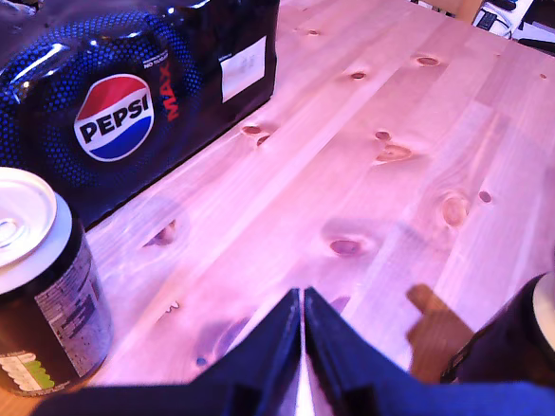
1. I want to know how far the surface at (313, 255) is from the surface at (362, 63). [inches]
around 11.5 inches
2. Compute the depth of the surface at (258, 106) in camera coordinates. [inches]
around 16.5 inches
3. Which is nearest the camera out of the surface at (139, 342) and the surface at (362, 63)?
the surface at (139, 342)
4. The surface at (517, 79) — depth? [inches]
around 20.9 inches
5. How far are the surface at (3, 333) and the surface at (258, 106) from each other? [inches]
around 11.9 inches
